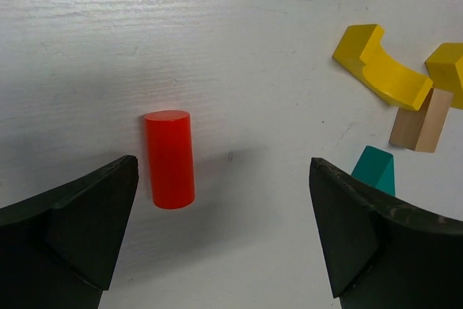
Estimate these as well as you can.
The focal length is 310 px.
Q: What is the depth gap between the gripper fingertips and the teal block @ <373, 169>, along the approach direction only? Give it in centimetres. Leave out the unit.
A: 4.5
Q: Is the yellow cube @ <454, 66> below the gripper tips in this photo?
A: no
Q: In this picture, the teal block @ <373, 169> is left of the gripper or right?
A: right
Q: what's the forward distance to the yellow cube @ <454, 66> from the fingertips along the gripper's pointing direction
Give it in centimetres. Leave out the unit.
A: 10.4
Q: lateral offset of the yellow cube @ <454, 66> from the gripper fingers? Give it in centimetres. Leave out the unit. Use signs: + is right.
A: +17.3
